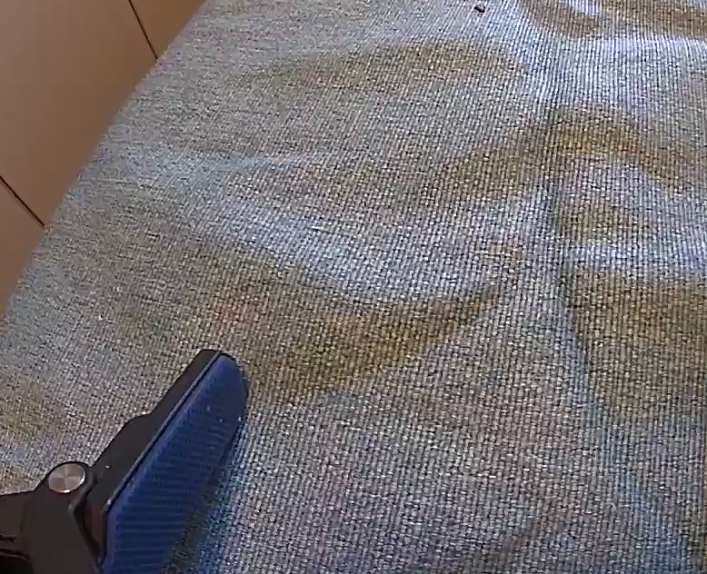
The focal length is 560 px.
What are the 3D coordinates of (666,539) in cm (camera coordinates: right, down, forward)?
(5.7, 5.3, 9.0)

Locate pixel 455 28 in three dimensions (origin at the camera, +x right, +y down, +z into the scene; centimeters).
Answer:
(3.1, -8.4, 16.5)

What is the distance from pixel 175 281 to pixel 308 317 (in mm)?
38

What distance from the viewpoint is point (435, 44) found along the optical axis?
16.3 cm

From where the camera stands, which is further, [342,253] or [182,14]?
[182,14]

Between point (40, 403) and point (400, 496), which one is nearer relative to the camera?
point (400, 496)

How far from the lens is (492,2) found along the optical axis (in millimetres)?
169

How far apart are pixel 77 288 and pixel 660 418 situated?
14.8cm

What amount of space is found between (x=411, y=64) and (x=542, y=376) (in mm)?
103

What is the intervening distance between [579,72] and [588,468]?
0.373ft

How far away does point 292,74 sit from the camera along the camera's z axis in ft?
0.550

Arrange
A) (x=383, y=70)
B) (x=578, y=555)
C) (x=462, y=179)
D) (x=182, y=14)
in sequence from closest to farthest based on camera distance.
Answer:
(x=578, y=555)
(x=462, y=179)
(x=383, y=70)
(x=182, y=14)

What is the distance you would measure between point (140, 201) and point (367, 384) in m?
0.086

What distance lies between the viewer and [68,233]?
0.503 feet

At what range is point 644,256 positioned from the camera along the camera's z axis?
117 millimetres

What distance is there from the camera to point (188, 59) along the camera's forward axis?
0.182m

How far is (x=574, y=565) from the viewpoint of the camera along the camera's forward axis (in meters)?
0.092

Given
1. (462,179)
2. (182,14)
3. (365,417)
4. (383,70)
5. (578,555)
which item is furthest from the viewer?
(182,14)

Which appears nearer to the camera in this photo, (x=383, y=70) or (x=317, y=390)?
(x=317, y=390)

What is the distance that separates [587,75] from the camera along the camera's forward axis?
14.6 cm

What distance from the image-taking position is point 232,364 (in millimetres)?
118

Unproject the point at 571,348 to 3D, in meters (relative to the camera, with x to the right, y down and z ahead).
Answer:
(0.045, 0.014, 0.112)

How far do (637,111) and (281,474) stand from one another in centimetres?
13.2
